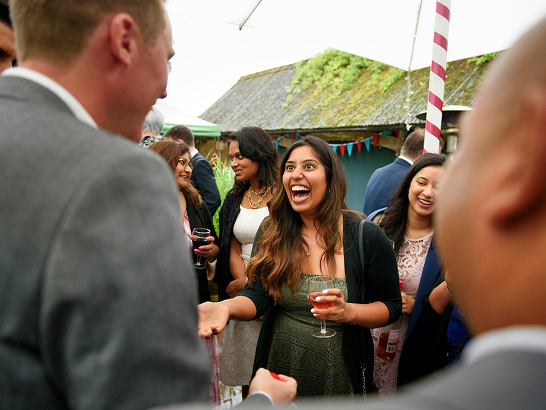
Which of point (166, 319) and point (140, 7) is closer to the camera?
point (166, 319)

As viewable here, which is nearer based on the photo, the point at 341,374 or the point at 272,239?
the point at 341,374

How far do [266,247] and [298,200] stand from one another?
1.27ft

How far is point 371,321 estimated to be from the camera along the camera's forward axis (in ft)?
7.31

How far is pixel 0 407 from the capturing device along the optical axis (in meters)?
0.75

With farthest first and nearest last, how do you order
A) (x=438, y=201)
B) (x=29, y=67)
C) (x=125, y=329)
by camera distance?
1. (x=29, y=67)
2. (x=125, y=329)
3. (x=438, y=201)

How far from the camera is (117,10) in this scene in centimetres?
92

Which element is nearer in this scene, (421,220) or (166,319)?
(166,319)

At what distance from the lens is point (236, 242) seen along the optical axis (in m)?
4.03

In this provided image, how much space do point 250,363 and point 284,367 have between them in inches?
55.0

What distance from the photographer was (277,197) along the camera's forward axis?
288cm

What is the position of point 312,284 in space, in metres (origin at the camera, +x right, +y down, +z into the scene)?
(0.22, 0.43, 2.15)

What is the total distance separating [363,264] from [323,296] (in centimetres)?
44

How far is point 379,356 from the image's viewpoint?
9.26ft

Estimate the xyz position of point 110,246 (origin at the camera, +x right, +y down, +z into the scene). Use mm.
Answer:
(-289, 74, 711)

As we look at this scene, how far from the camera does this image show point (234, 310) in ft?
7.35

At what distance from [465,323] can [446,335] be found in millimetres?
152

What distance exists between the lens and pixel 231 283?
12.5 ft

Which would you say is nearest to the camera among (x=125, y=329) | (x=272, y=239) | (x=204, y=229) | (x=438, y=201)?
(x=438, y=201)

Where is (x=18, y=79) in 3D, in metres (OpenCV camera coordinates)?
(-0.56, -0.27, 0.88)

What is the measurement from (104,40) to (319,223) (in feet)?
6.49

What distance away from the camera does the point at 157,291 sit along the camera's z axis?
73 cm

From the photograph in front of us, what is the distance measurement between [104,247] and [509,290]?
62 centimetres
